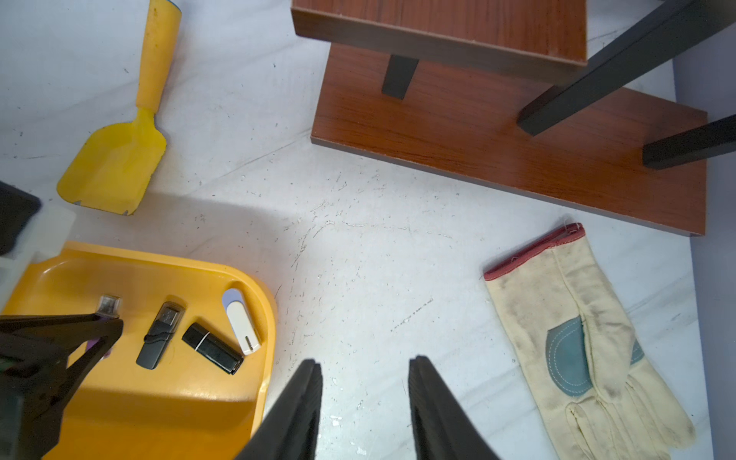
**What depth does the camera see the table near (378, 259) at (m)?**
About 0.276 meters.

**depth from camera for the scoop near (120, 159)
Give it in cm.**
The depth is 25.5 centimeters.

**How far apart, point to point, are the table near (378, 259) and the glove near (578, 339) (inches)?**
Somewhere around 9.2 inches.

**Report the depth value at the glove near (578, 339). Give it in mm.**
I'd say 282 millimeters.

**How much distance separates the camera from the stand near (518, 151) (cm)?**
28.7 centimeters.

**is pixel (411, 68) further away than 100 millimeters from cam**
Yes

